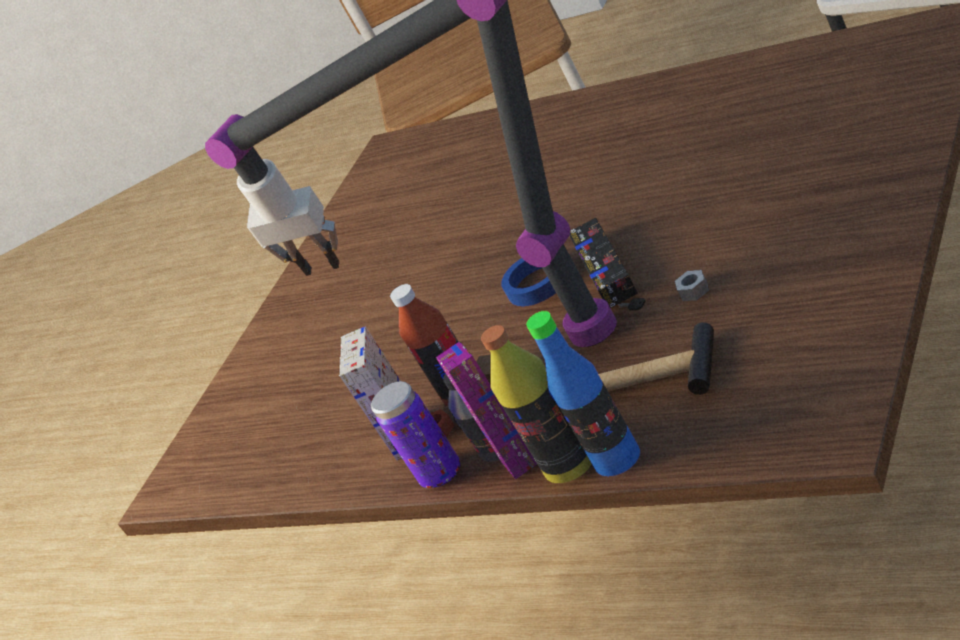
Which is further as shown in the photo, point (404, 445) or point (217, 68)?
point (217, 68)

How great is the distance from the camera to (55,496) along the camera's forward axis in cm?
377.9

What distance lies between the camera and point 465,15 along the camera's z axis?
182.8 cm

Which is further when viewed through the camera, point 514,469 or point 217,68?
point 217,68

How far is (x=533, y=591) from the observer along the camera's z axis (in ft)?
9.04

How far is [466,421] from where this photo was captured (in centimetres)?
200.8

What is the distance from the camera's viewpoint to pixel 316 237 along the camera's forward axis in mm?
2330

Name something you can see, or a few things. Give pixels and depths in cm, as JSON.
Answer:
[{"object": "bottle", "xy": [584, 401], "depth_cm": 184.7}]

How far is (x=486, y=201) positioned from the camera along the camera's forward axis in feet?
8.51

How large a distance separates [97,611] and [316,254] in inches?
42.43

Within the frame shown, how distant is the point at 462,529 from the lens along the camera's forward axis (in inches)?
117.15

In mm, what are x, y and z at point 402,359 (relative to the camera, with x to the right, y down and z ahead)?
(-115, 59, 2337)

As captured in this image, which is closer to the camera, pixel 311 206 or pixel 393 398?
pixel 393 398

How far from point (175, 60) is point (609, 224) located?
2.87m

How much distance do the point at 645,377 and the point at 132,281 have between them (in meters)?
2.80

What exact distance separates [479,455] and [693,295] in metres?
0.36

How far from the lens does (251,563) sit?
10.506ft

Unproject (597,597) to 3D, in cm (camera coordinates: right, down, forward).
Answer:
(19.9, 47.1, 267.0)
